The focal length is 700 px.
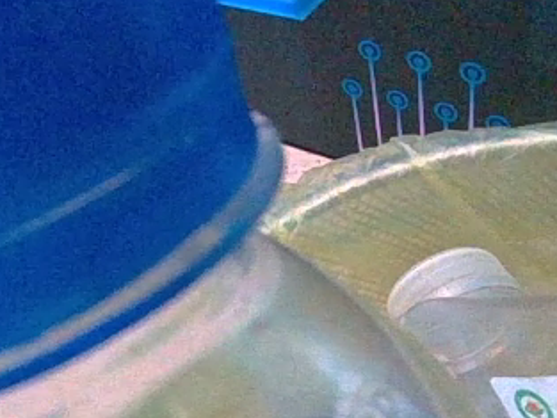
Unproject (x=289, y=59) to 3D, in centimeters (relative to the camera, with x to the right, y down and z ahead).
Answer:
(0.7, -11.4, 54.8)

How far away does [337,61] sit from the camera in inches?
20.44

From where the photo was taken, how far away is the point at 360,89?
52.7 cm

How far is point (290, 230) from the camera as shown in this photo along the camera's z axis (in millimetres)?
255

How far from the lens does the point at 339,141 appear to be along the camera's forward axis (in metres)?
0.589

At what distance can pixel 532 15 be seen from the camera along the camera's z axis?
1.324 ft

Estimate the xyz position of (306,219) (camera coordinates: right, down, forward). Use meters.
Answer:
(0.010, 0.004, 0.255)

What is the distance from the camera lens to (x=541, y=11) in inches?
15.74

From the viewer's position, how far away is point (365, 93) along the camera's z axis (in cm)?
52.8

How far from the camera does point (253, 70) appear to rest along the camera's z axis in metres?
0.582

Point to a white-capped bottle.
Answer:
(461,297)
